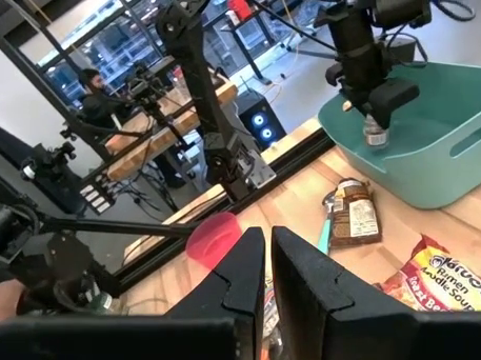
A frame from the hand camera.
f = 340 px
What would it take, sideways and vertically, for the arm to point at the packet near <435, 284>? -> Right: 18.8 cm / down: 16.0 cm.
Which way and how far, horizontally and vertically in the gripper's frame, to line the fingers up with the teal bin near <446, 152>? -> Right: 24.2 cm / down: 5.0 cm.
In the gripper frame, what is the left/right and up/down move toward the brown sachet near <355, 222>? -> Right: 16.2 cm / down: 17.8 cm.
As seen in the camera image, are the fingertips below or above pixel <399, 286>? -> Above.
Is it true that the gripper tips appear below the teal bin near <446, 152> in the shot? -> Yes.
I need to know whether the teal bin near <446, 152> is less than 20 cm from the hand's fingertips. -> No.
